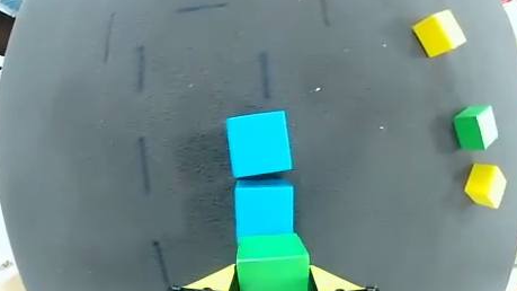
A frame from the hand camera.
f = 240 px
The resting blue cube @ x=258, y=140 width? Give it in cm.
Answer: 3.0
